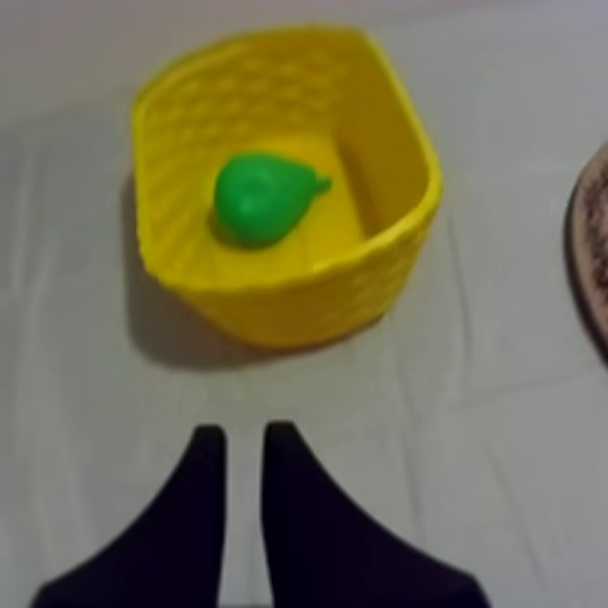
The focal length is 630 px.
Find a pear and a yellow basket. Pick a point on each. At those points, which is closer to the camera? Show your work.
Pear: at (267, 186), depth ~ 46.2 cm
Yellow basket: at (290, 94), depth ~ 51.2 cm
Depths: 46.2 < 51.2
Closer to the camera: pear
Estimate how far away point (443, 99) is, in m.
0.55
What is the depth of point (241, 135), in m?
0.54
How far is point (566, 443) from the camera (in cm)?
37.0
